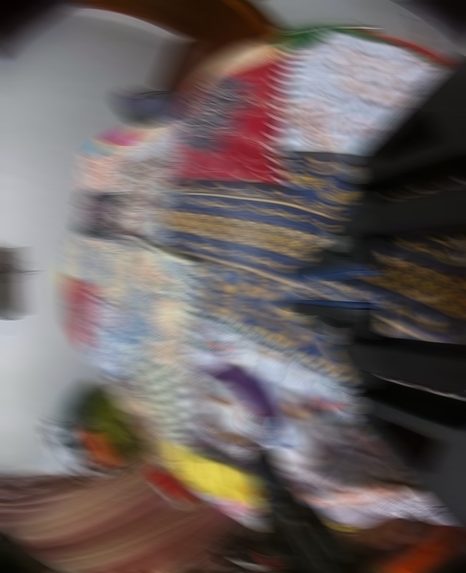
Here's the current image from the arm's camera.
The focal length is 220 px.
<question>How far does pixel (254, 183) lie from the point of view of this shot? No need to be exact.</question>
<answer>197 mm</answer>
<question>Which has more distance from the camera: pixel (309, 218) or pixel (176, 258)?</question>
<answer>Pixel (176, 258)</answer>
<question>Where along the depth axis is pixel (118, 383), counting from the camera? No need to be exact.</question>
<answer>908 mm</answer>
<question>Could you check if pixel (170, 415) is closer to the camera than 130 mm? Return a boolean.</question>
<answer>False</answer>
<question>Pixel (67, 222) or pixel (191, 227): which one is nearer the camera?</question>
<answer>Pixel (191, 227)</answer>
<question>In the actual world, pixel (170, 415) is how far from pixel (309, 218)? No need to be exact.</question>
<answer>353 mm</answer>
